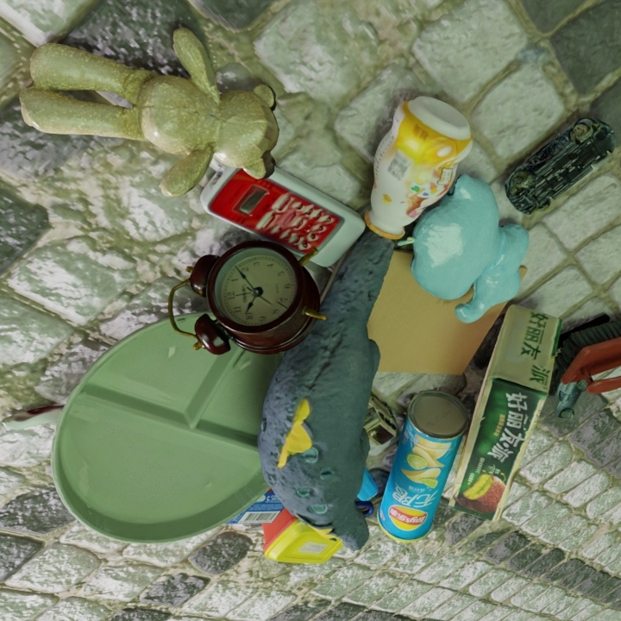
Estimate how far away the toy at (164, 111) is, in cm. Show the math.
Edges: (33, 52), (272, 173)
True size across the view ≈ 16.9 cm
Size in the image = √((272 - 33)² + (173 - 52)²) = 268 px
Focal length ≈ 790 px
Depth = focal length × true size / size in the image = 790 × 16.9 / 268 = 49.8 cm
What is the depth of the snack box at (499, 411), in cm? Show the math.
Edges: (539, 311), (472, 513)
True size across the view ≈ 23.4 cm
Size in the image = √((539 - 472)² + (513 - 311)²) = 213 px
Depth = focal length × true size / size in the image = 790 × 23.4 / 213 = 86.8 cm
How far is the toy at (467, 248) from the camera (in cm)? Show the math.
Edges: (426, 211), (515, 295)
True size across the view ≈ 10.9 cm
Size in the image = √((515 - 426)² + (295 - 211)²) = 122 px
Depth = focal length × true size / size in the image = 790 × 10.9 / 122 = 70.6 cm
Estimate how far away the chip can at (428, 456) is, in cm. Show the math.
Edges: (445, 392), (396, 540)
True size across the view ≈ 18.3 cm
Size in the image = √((445 - 396)² + (540 - 392)²) = 156 px
Depth = focal length × true size / size in the image = 790 × 18.3 / 156 = 92.7 cm
